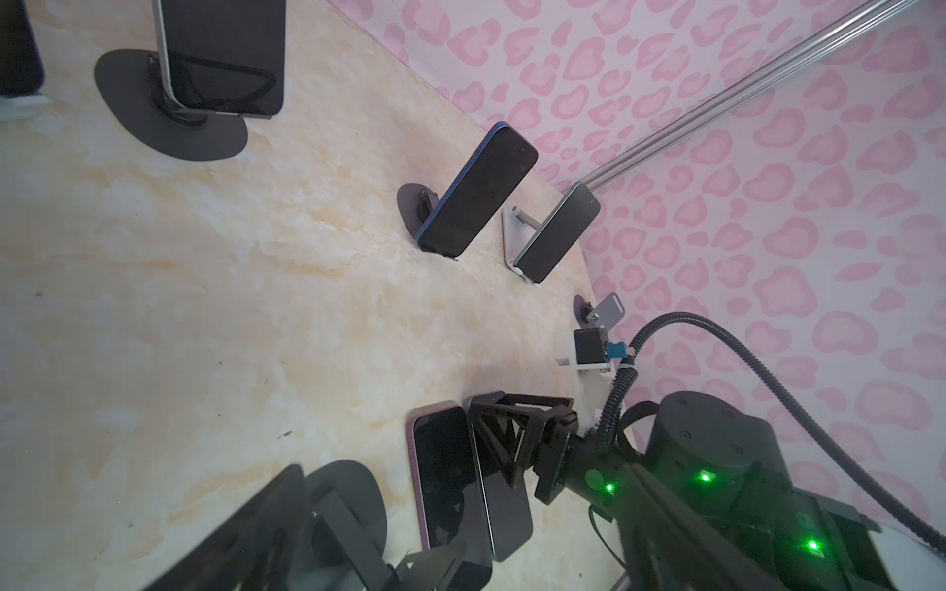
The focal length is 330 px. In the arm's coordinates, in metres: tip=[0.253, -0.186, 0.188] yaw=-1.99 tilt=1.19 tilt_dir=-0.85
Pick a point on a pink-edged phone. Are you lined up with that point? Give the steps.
Pink-edged phone: pixel (451, 513)
Going straight down, the gripper lands at: (243, 500)
Offset right in the image ~ 0.167 m
Offset up in the image ~ -0.010 m
Image right, in the arm's axes = (cos(yaw), sin(yaw)) = (cos(-1.99), sin(-1.99)) = (-0.407, -0.913)
Image up, in the arm's axes = (-sin(yaw), cos(yaw)) = (0.913, -0.407)
Move = offset right * image right + offset up * image up = 0.167 * (-0.407, -0.913) + (-0.010) * (0.913, -0.407) = (-0.077, -0.148) m
New position = tip + move = (0.253, -0.186) + (-0.077, -0.148) = (0.176, -0.334) m
Distance to move = sqrt((-0.077)**2 + (-0.148)**2) = 0.167 m
Lined up (within 0.02 m)? 0.167 >= 0.02, so no
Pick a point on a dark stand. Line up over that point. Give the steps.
Dark stand: pixel (208, 136)
Going straight down, the gripper lands at: (243, 500)
Offset right in the image ~ -0.093 m
Offset up in the image ~ 0.226 m
Image right, in the arm's axes = (cos(yaw), sin(yaw)) = (cos(-1.99), sin(-1.99)) = (-0.407, -0.913)
Image up, in the arm's axes = (-sin(yaw), cos(yaw)) = (0.913, -0.407)
Move = offset right * image right + offset up * image up = -0.093 * (-0.407, -0.913) + 0.226 * (0.913, -0.407) = (0.244, -0.007) m
New position = tip + move = (0.253, -0.186) + (0.244, -0.007) = (0.497, -0.193) m
Distance to move = sqrt(0.244**2 + (-0.007)**2) = 0.244 m
Lined up already (within 0.02 m)? 0.244 >= 0.02, so no
